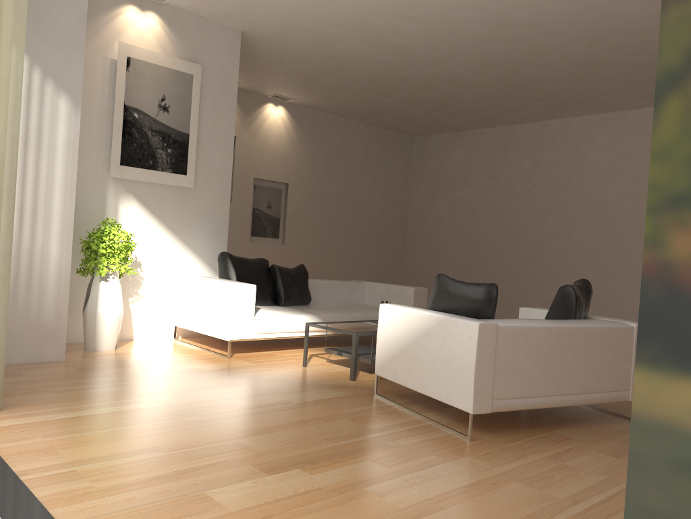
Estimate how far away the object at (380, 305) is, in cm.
583.6
